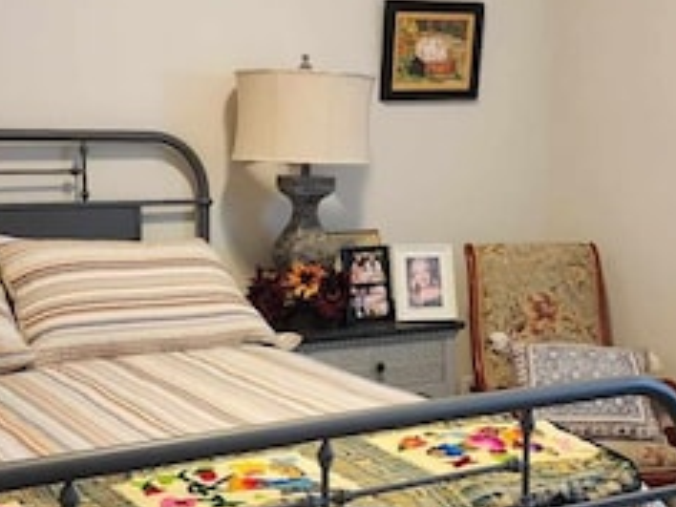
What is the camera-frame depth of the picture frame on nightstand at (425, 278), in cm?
396.1
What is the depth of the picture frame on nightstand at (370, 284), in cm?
380.7
